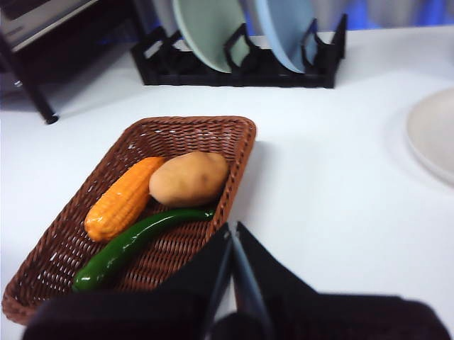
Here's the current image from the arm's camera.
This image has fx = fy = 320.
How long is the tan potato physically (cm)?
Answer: Roughly 8.9 centimetres.
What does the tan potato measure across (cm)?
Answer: Something like 6.0 centimetres.
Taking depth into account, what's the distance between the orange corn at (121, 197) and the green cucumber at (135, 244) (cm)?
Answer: 5.9 centimetres or so.
